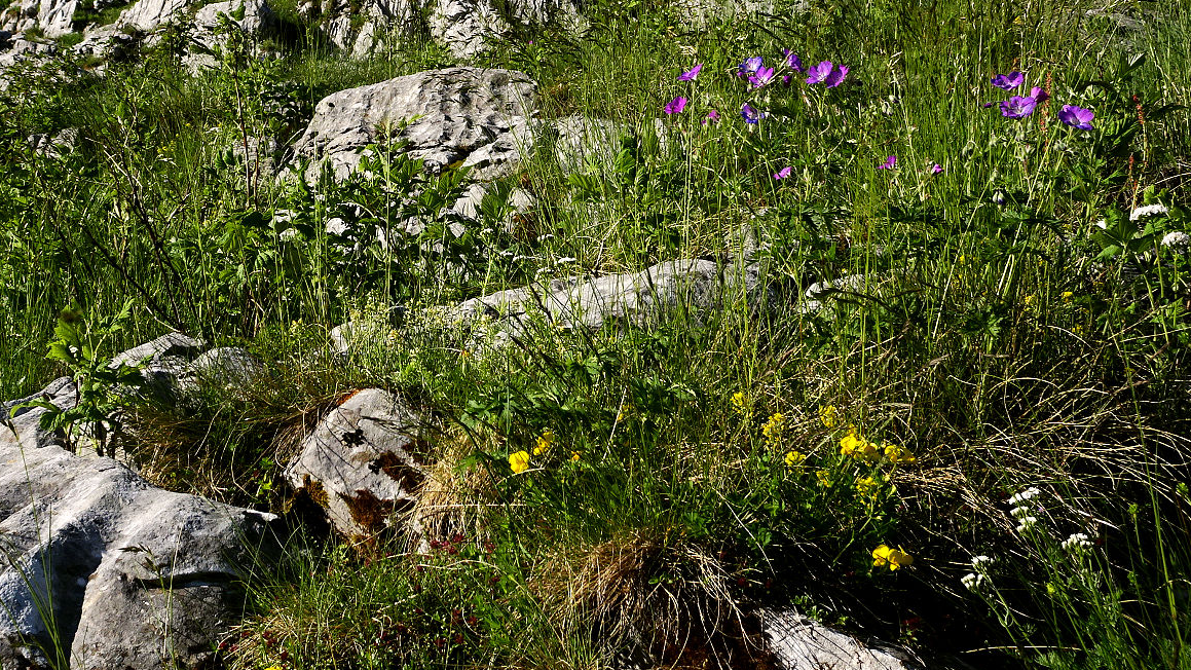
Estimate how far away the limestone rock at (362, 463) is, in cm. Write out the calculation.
Edge pixels: (320, 504), (413, 411)
True size ≈ 14.2 cm
Size in the image = sqrt((413 - 320)^2 + (504 - 411)^2) = 132 px
Focal length ≈ 1950 px
Depth = focal length * true size / size in the image = 1950 * 14.2 / 132 = 209.8 cm
